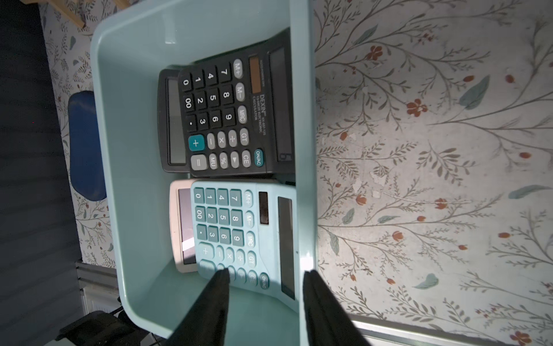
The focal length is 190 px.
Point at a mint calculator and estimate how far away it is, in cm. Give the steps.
Pixel: (244, 216)
Endpoints: (243, 181), (246, 289)
Span in pixels = sqrt((246 - 243)**2 + (289 - 181)**2) = 108 px
Real span ~ 12.4 cm
Depth = focal length * real span / span in pixels = 190 * 12.4 / 108 = 21.8 cm
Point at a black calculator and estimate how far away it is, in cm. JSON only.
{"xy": [225, 117], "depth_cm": 21.5}
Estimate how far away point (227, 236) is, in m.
0.232
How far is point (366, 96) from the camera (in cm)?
24.0
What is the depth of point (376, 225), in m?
0.250
